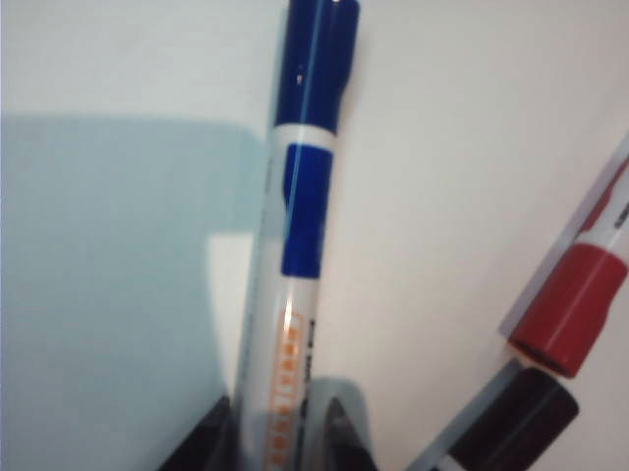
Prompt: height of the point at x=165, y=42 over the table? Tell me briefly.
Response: Its height is 0.000 meters.

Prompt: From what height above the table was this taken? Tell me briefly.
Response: It's 0.107 meters up.

